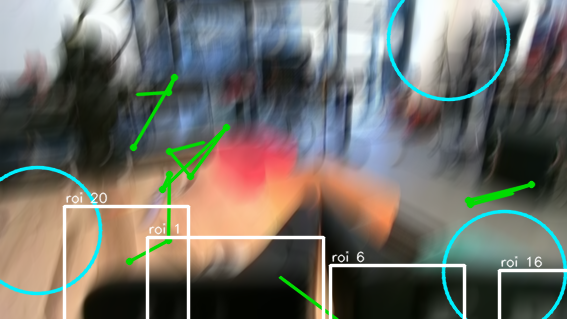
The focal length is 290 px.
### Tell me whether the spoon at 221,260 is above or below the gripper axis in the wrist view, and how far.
The spoon at 221,260 is 194 millimeters down.

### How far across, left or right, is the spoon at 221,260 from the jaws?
Close to 97 millimeters to the left.

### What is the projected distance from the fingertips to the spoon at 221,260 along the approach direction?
Around 204 millimeters forward.

